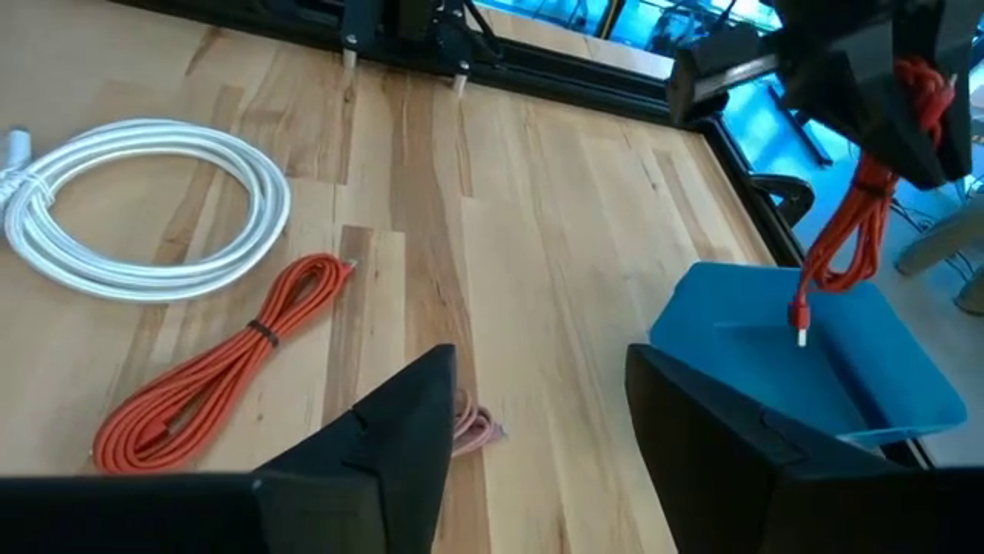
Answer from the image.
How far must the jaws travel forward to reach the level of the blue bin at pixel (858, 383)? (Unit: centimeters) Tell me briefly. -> 24.4 centimeters in the pointing direction.
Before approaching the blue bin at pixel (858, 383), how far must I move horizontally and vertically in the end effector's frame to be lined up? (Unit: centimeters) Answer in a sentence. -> Move the gripper 27.4 centimeters right and 16.1 centimeters down.
